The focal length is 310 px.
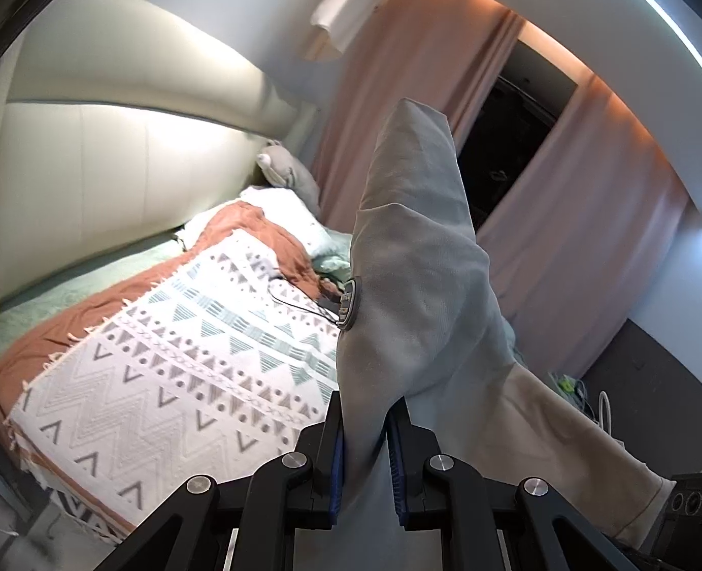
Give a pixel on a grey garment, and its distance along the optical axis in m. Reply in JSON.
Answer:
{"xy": [413, 271], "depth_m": 0.117}

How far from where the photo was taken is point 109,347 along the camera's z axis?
438 mm

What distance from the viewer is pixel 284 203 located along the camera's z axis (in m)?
1.201

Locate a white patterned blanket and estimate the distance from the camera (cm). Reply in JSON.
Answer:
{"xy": [185, 353], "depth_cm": 54.7}

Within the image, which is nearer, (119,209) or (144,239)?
(119,209)

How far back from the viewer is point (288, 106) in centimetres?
133.9

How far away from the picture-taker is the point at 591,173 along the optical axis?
1.411m

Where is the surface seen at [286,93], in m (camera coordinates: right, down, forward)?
(-0.315, -0.932, 1.286)

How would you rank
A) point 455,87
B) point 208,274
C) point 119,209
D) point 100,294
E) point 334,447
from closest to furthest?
point 334,447
point 100,294
point 119,209
point 208,274
point 455,87

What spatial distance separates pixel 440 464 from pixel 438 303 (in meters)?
0.063

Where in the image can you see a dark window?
(510, 133)

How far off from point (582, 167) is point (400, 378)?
2.048 metres

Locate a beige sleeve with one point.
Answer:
(582, 423)

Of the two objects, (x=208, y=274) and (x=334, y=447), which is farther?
(x=208, y=274)

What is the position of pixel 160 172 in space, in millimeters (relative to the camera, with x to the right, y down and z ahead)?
(-517, -319, 698)

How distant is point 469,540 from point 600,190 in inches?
85.37

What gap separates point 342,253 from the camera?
53.47 inches

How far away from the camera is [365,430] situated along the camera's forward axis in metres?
0.096

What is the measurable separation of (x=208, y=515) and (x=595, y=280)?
2.247 m

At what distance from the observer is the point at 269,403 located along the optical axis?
553mm

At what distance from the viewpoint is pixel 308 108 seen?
1.548 meters

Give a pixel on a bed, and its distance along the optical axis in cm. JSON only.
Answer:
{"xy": [160, 372], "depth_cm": 47.2}
